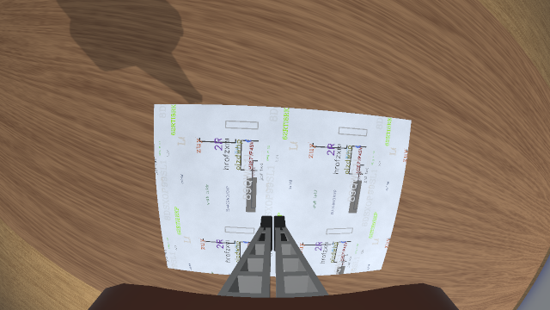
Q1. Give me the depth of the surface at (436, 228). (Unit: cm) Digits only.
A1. 28

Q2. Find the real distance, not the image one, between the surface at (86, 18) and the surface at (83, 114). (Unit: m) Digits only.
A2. 0.13

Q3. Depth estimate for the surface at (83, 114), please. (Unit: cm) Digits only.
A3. 23

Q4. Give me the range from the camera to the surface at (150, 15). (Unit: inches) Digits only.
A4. 8

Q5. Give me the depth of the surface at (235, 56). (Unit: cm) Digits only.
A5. 23

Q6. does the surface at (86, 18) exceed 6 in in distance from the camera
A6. yep

